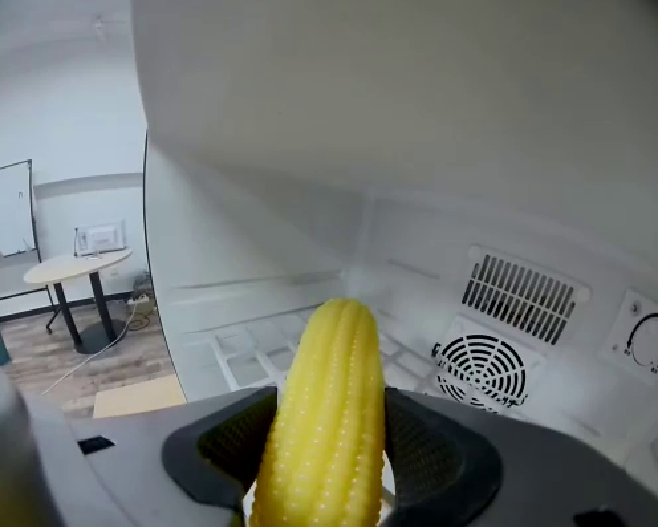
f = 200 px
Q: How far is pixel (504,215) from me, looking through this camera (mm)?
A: 127mm
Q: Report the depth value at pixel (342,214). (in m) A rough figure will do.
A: 0.22m
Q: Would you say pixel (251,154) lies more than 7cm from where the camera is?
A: yes
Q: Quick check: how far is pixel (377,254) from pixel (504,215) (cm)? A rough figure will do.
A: 13cm
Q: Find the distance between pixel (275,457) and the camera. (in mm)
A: 56mm
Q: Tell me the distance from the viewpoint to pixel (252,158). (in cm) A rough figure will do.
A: 13cm
